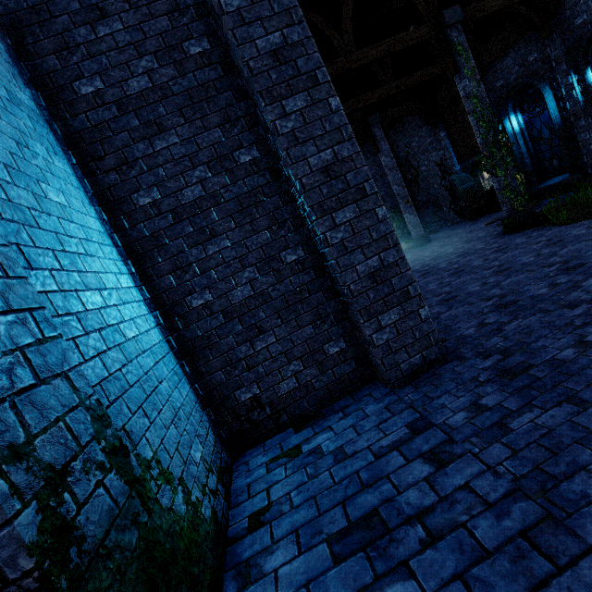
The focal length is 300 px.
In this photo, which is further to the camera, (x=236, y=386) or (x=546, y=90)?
(x=546, y=90)

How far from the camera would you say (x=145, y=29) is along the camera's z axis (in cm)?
394

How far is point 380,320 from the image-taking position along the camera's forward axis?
4133mm

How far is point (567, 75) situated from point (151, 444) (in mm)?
15443

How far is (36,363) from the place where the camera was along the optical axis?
1422mm

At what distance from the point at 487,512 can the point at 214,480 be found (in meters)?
2.71

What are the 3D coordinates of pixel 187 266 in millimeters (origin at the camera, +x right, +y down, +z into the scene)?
(-1532, -411, 4172)

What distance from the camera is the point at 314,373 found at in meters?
4.54

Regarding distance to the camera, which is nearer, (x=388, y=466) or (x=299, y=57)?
(x=388, y=466)

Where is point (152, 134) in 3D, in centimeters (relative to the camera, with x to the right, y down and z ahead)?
(-195, -219, 401)

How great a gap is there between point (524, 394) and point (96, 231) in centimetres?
513

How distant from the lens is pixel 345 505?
280cm

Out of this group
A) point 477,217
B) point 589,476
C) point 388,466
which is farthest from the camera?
point 477,217

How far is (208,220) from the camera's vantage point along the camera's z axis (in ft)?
13.7

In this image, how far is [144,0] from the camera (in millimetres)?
3918

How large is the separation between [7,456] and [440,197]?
68.0 ft

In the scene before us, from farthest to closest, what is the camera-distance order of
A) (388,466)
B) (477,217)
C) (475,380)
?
(477,217) → (475,380) → (388,466)

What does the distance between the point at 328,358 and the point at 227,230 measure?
244 cm

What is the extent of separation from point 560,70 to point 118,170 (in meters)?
14.2

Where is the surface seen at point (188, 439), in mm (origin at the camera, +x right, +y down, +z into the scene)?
(-1191, 1590, 3271)

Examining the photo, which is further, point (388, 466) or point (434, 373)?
point (434, 373)

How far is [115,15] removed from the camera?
3873 millimetres

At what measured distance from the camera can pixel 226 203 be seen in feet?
13.8
